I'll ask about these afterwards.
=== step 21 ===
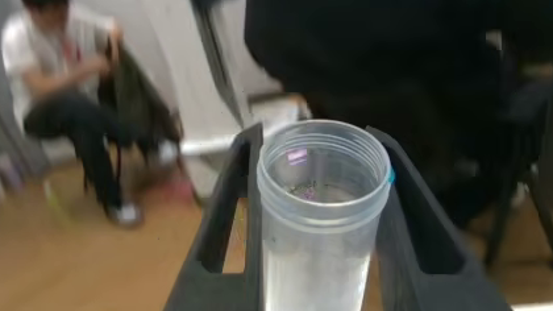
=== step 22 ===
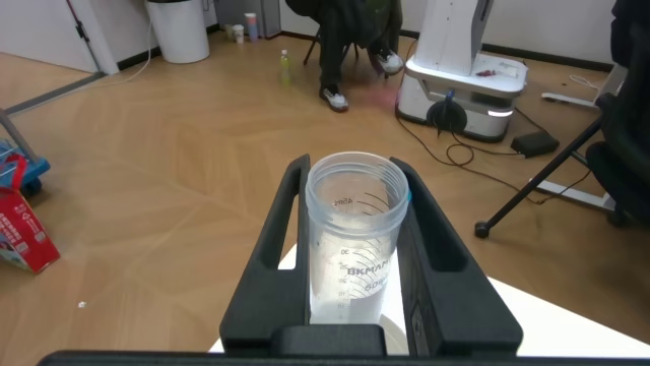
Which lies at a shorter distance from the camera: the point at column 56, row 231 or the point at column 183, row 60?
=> the point at column 56, row 231
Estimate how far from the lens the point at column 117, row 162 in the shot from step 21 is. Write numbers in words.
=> two hundred twenty-three centimetres
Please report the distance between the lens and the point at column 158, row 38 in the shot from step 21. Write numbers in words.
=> one hundred seventy-eight centimetres
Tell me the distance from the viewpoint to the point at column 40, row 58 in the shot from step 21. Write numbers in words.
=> one hundred ninety-four centimetres
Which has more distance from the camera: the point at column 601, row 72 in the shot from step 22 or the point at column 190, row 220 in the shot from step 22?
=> the point at column 601, row 72 in the shot from step 22
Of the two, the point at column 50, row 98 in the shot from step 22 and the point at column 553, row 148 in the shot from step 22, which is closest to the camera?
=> the point at column 553, row 148 in the shot from step 22
